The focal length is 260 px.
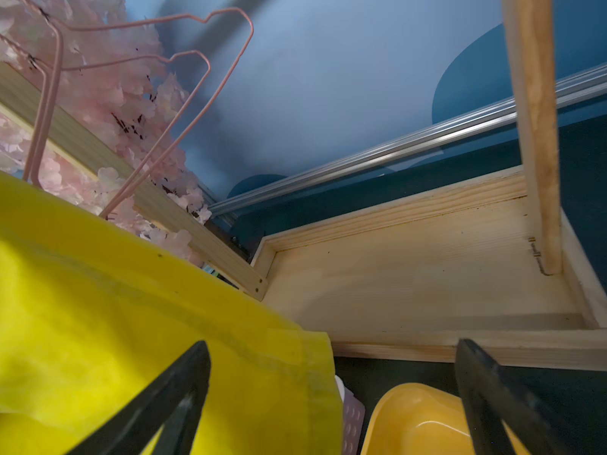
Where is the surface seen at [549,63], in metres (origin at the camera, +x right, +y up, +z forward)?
(0.167, 0.104, 0.152)

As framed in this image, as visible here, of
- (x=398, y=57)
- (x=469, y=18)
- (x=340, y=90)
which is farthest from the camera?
(x=340, y=90)

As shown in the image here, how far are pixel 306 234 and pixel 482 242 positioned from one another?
0.35 metres

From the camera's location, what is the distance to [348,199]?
0.64 m

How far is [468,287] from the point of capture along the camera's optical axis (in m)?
0.34

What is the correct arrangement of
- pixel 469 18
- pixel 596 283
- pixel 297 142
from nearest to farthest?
pixel 596 283 → pixel 469 18 → pixel 297 142

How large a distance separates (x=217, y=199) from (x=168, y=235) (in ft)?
1.88

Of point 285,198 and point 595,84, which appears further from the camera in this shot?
point 285,198

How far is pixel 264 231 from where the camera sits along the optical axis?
80.9 centimetres

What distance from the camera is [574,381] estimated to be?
233 millimetres

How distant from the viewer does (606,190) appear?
0.974 feet

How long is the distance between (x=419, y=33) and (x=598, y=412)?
486 mm

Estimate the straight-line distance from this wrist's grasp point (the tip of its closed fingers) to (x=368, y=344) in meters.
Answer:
0.27

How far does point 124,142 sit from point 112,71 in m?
0.11

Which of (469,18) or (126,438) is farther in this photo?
(469,18)

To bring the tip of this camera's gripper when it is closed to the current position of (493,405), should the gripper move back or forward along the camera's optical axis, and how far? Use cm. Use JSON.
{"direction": "back", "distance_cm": 2.2}

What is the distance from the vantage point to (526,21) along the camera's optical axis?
0.474 ft

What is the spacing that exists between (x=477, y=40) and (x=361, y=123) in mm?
238

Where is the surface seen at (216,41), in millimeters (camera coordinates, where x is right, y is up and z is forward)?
(-177, 359, 528)

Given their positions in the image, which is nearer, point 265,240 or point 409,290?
point 409,290

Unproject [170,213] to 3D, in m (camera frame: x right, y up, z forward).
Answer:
(-0.228, 0.025, 0.467)

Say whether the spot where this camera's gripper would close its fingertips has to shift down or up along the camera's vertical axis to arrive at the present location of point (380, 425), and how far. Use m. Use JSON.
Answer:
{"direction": "down", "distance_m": 0.147}

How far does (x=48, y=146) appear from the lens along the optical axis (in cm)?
42.4

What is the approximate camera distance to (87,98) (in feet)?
1.44

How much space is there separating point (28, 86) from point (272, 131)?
407 mm

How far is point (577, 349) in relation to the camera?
214 mm

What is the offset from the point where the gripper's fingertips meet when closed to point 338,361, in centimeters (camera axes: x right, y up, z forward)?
(4.7, -14.6, 30.3)
